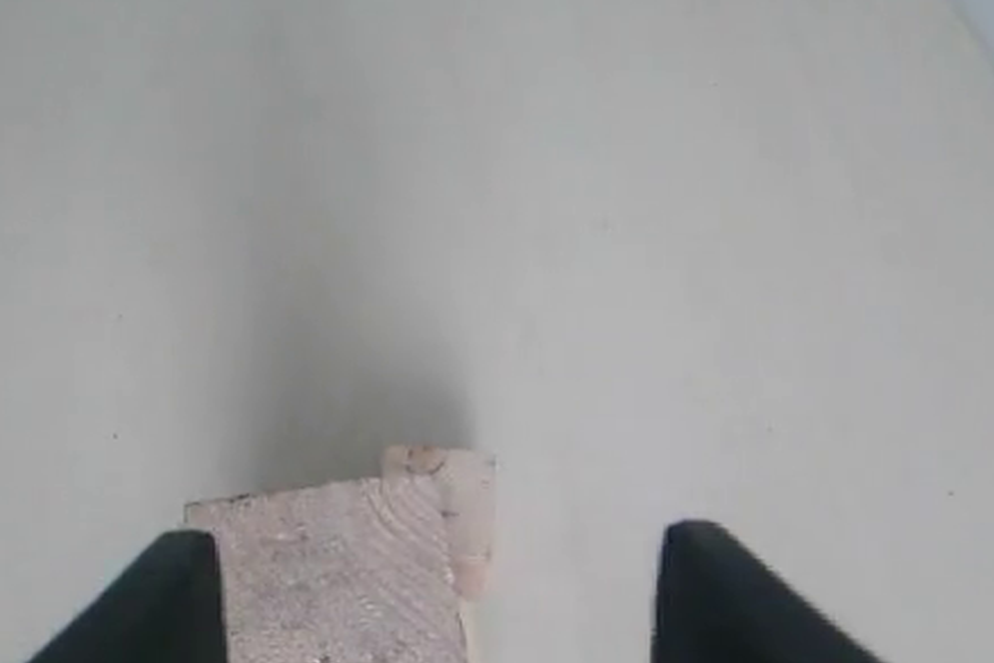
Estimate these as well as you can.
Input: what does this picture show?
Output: it's a view from a gripper with two dark fingers, looking at pale wooden pieces on a plain light grey surface.
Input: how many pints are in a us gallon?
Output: there are 8 pints in a us gallon.
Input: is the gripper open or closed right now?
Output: it's open
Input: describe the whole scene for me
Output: a pale, mostly bare grey surface fills the view, with a few tiny dark specks on it and a soft shadow. near the bottom there's a rough wooden block with visible grain, with another piece of wood partly hidden beneath or behind it. two dark gripper fingers poke in from the bottom edge.
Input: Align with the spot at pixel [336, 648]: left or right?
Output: left
